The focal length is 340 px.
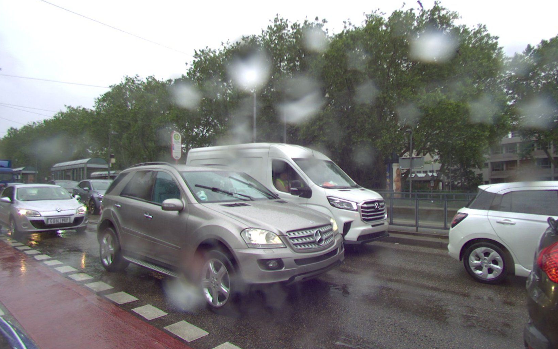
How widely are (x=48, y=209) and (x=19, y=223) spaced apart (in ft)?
2.26

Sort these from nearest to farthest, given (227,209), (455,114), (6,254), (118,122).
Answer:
(227,209)
(6,254)
(455,114)
(118,122)

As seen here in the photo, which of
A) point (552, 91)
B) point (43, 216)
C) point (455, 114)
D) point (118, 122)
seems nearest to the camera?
point (43, 216)

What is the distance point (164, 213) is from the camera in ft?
14.6

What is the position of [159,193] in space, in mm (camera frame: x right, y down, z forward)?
(-1709, 272, 4921)

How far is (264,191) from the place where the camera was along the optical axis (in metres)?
5.62

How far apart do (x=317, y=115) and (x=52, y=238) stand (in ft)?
93.1

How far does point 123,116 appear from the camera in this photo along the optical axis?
56598 mm

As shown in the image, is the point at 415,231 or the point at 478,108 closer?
the point at 415,231

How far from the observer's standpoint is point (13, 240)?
9059 millimetres

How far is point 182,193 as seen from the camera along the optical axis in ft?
14.7

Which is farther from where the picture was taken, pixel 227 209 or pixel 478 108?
pixel 478 108

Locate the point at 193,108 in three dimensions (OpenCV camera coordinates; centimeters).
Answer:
(-1112, -830, 4427)

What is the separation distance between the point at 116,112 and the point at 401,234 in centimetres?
5718

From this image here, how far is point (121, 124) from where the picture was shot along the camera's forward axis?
59703mm

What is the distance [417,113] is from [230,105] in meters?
23.9

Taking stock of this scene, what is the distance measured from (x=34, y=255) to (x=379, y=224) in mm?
8676

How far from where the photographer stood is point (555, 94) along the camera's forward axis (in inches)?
1522

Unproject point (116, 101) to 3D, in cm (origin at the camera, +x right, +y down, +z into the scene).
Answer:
(-3003, -1302, 6343)

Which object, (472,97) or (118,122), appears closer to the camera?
(472,97)

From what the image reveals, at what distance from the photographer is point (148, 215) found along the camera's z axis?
4830 millimetres

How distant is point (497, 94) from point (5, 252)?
38085mm

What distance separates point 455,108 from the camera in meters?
29.4
